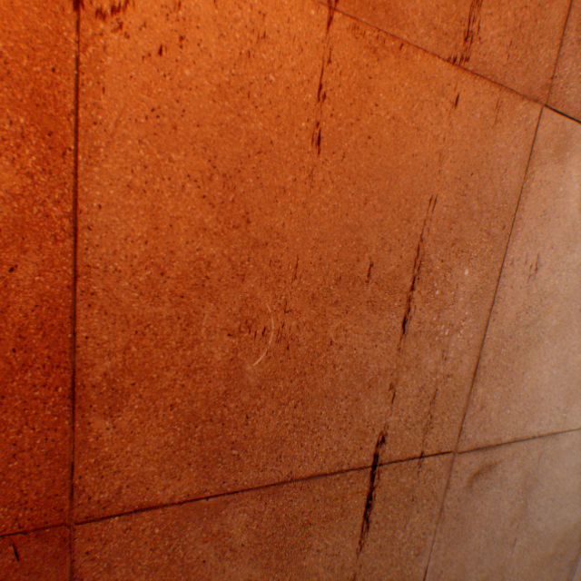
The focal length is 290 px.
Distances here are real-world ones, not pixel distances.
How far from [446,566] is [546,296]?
1471mm

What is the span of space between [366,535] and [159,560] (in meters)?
0.84

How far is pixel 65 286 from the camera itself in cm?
71

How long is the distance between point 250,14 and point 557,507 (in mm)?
2918

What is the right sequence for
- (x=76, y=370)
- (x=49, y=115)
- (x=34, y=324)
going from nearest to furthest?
(x=49, y=115), (x=34, y=324), (x=76, y=370)

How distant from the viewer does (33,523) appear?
31.1 inches

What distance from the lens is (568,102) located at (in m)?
1.15

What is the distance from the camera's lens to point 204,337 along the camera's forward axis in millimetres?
847

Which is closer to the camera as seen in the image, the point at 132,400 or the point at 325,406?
the point at 132,400

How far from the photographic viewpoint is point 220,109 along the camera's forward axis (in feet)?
2.44

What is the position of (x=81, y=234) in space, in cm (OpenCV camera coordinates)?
(-50, -13, 70)

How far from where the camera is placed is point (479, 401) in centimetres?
134

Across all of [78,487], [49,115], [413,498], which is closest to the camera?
[49,115]

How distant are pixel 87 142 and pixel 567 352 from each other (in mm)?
2183

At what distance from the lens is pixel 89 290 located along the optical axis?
73 centimetres

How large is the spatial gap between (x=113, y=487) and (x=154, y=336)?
47 centimetres

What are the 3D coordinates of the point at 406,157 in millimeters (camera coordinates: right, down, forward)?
(380, -437, 954)

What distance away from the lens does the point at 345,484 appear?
1.16m

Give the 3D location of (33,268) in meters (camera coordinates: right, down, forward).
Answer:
(-0.60, -0.05, 0.68)

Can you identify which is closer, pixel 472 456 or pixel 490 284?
pixel 490 284

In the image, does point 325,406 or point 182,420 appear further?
point 325,406

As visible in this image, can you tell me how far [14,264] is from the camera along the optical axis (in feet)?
2.18

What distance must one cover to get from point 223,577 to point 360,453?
2.15 ft
